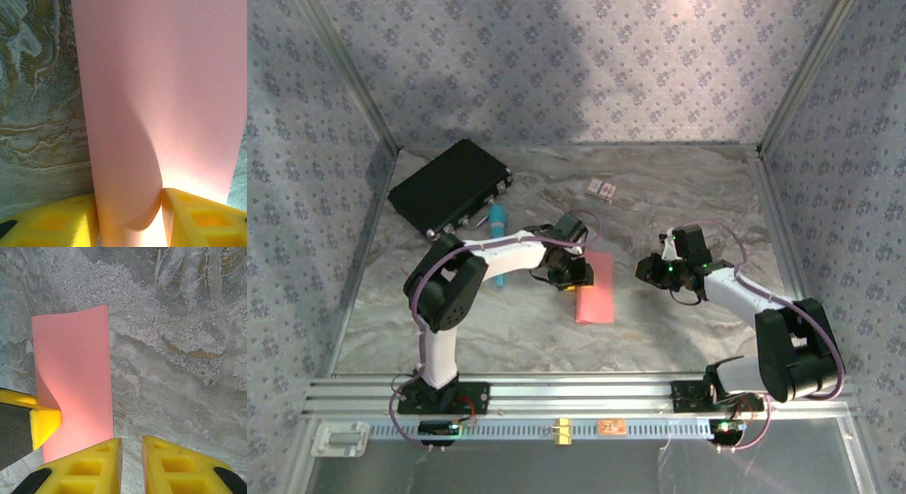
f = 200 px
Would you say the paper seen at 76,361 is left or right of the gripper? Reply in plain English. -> left
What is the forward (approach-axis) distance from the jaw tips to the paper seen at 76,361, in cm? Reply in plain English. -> Around 11.0 centimeters to go.
